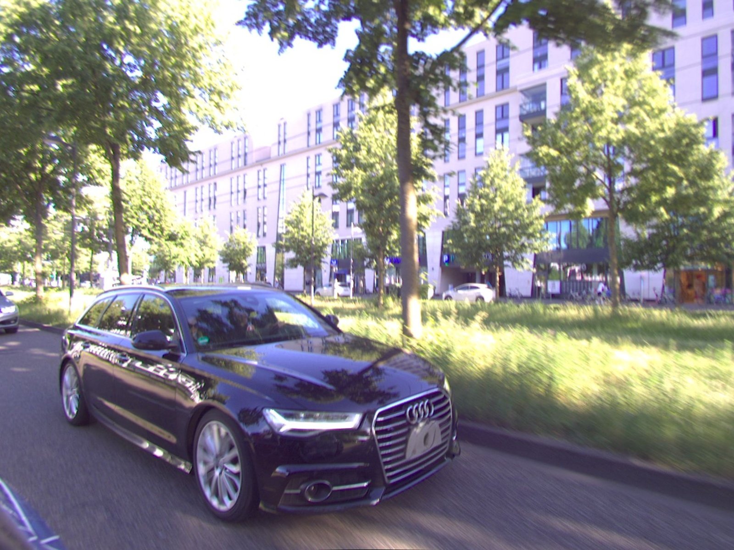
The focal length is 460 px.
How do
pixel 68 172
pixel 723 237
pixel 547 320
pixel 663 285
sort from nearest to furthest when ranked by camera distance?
pixel 547 320 < pixel 68 172 < pixel 723 237 < pixel 663 285

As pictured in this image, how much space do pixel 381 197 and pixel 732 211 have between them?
18.2 metres

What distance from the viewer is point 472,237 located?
28993 millimetres

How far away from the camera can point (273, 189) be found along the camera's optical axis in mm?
69309

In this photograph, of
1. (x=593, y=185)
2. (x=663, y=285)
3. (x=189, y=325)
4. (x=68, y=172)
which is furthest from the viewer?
(x=663, y=285)

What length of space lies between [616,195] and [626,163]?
1.21 meters

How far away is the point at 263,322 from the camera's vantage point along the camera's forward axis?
519 centimetres

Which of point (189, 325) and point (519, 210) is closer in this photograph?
point (189, 325)

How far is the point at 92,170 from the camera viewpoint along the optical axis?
21552mm

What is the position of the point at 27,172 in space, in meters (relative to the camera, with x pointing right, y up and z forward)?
(-14.50, 4.27, 19.77)

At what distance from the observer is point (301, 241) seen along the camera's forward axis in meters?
42.2

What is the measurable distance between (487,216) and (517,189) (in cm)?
240

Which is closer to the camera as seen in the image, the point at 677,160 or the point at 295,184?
the point at 677,160

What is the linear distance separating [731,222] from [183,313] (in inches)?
1035

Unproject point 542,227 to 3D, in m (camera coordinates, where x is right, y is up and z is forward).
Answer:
(10.77, 2.83, 27.87)

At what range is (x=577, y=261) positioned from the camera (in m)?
39.3

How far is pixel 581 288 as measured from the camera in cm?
3905

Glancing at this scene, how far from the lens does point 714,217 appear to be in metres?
20.4

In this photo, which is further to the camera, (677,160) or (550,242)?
(550,242)

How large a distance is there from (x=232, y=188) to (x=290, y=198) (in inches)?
615

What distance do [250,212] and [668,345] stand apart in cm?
6898

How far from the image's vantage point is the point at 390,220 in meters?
20.0

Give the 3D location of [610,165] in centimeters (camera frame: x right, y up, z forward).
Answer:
(782, 342, 1453)
